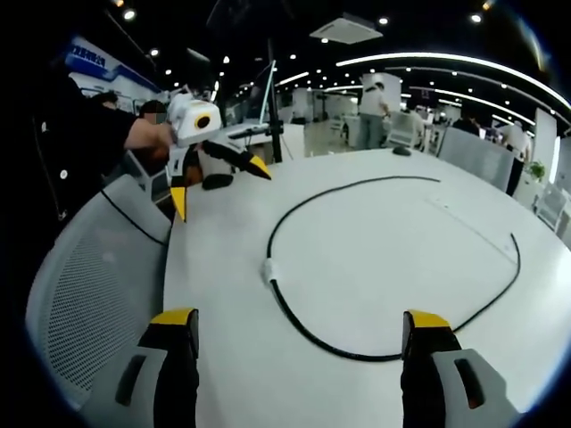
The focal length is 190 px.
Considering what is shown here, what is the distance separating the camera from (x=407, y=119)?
236.4 centimetres

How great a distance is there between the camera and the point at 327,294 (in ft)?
0.708

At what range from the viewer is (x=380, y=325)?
170 millimetres

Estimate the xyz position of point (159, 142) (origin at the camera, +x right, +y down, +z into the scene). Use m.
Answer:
(-0.252, -0.150, 0.271)

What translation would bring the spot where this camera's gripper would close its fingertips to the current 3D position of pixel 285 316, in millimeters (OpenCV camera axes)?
(-12, 46, 69)

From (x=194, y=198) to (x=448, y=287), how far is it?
23.65 inches

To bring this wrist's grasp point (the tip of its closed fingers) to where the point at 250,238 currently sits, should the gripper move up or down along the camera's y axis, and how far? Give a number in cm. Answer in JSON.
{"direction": "up", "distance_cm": 3.2}

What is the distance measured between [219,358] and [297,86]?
597.9 cm

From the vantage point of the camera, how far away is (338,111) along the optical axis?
15.176 feet

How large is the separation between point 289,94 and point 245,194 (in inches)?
219.35

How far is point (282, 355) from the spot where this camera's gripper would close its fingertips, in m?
0.079

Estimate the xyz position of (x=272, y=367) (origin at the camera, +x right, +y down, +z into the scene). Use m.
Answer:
(-0.019, 0.143, 0.143)

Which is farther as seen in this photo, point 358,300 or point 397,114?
point 397,114

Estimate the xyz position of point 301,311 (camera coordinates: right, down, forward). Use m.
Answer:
(0.010, 0.103, 0.199)

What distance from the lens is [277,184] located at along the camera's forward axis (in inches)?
20.05

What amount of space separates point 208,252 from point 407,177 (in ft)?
1.955

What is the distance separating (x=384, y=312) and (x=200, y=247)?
30.1 centimetres

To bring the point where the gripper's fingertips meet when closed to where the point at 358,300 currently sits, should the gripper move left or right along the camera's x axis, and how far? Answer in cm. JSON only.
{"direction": "right", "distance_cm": 7.5}

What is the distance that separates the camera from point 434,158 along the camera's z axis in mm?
778

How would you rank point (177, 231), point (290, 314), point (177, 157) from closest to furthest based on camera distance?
point (290, 314)
point (177, 157)
point (177, 231)

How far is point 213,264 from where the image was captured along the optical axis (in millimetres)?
268

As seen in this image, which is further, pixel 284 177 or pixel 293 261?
pixel 284 177

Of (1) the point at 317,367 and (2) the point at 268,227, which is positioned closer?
(1) the point at 317,367

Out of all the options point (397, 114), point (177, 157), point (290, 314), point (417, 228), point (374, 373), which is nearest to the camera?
point (374, 373)

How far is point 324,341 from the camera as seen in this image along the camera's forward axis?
0.164 meters

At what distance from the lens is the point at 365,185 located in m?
0.476

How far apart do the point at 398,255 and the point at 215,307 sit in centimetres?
27.0
